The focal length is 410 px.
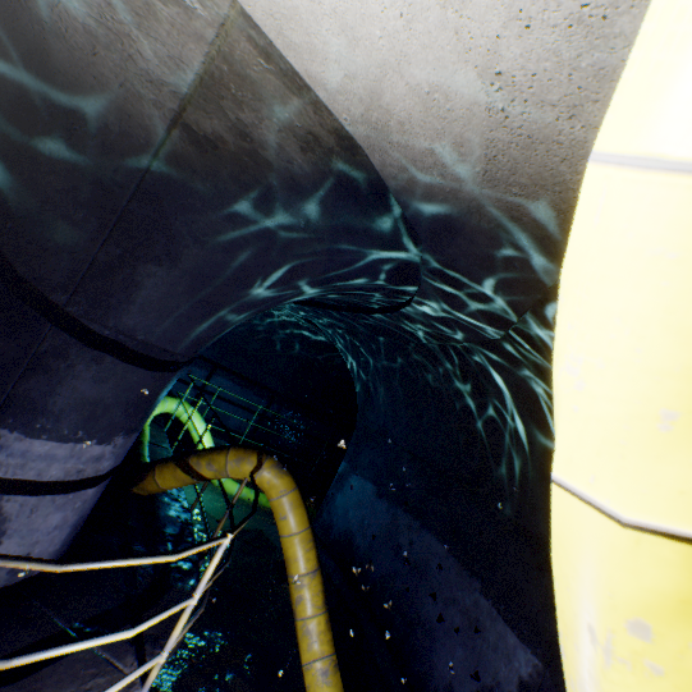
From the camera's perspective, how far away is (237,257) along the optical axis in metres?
3.17

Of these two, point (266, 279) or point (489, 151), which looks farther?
point (266, 279)

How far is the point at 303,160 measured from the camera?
2.39m

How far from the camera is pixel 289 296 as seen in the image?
4.11 metres

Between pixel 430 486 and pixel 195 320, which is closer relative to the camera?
pixel 195 320

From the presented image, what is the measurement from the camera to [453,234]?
2384 millimetres

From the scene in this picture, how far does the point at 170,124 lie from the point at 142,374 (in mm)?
2071

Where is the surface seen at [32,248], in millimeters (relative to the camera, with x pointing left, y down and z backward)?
(2042, -635, -2774)

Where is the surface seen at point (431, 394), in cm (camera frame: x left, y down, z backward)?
(-146, 83, -687)

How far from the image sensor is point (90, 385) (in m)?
3.25

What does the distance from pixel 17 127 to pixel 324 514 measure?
8.17 m

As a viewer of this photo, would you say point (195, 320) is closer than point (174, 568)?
Yes

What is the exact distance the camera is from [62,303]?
116 inches

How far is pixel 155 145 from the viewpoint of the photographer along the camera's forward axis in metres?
2.43

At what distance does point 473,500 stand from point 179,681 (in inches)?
158

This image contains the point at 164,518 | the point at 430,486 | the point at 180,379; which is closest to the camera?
the point at 164,518

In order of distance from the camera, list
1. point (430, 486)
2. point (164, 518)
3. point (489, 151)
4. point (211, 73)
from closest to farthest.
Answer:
point (489, 151)
point (211, 73)
point (164, 518)
point (430, 486)

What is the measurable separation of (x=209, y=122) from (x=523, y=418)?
4.14m

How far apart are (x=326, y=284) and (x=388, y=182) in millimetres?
1853

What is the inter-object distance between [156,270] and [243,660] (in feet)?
15.1

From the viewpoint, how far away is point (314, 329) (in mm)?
11090

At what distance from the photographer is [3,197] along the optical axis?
2.69m

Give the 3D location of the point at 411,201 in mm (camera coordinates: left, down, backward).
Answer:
(-370, -809, -2283)
